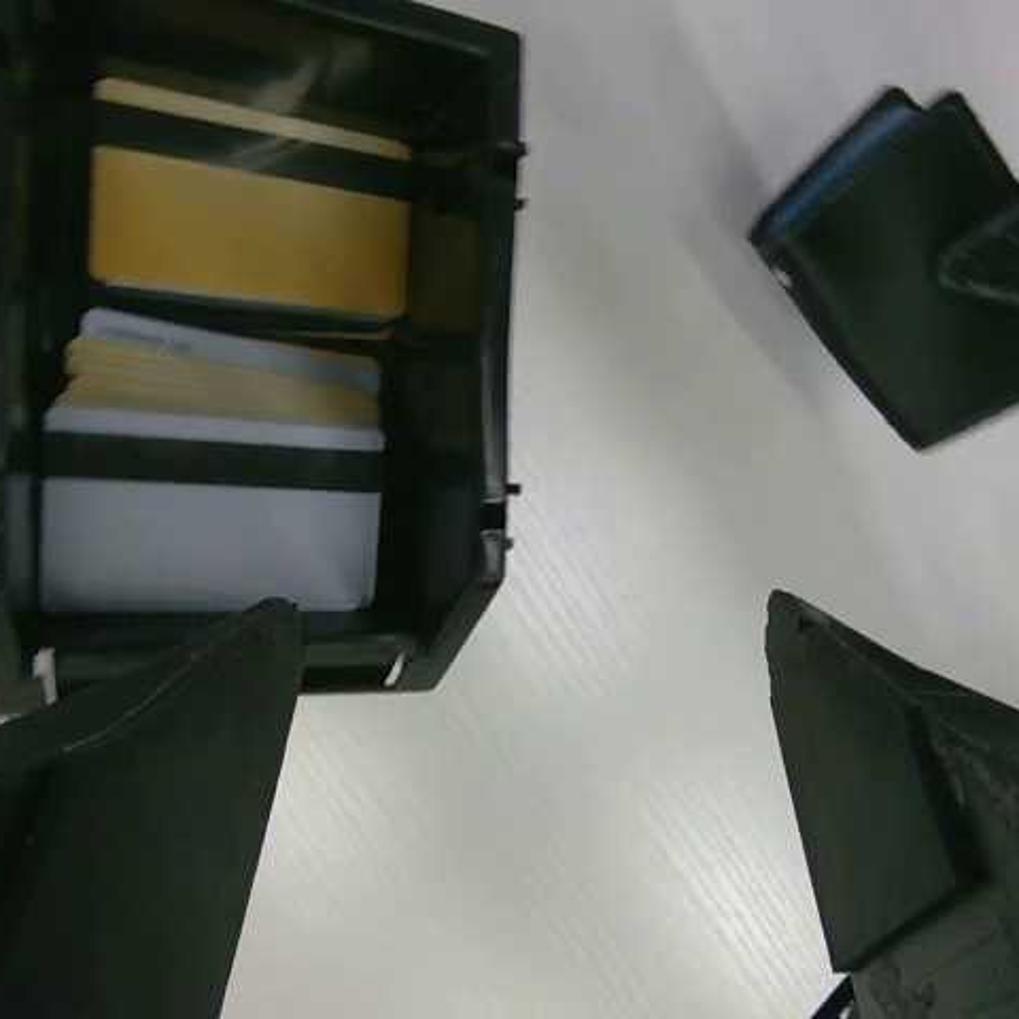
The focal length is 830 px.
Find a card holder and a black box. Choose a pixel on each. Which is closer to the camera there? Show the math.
Card holder: at (856, 238), depth ≈ 27.5 cm
Black box: at (432, 83), depth ≈ 22.2 cm
Compare the depths: 22.2 < 27.5
Closer to the camera: black box
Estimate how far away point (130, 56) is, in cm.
21.7
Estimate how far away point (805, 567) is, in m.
0.357
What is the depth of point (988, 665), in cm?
41.3
